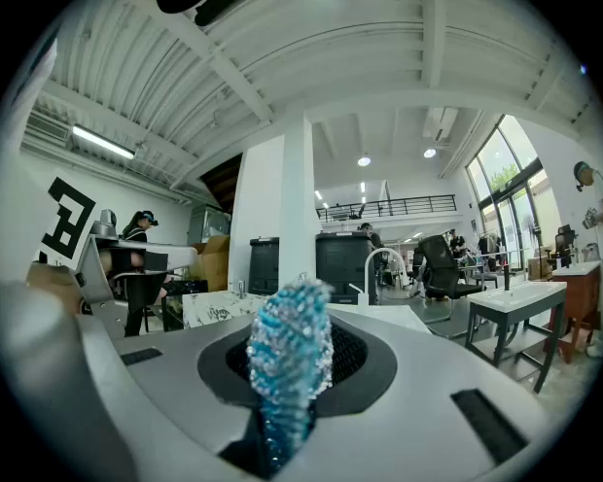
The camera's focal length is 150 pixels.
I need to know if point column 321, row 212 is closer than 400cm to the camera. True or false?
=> False.
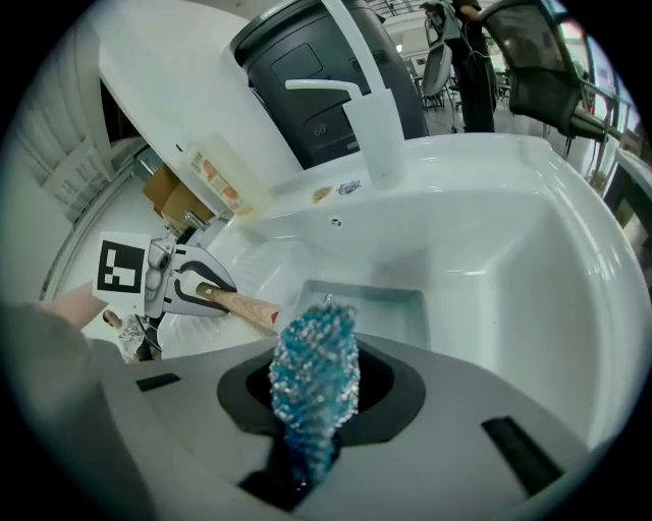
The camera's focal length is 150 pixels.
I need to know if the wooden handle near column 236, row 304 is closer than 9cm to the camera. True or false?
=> False.
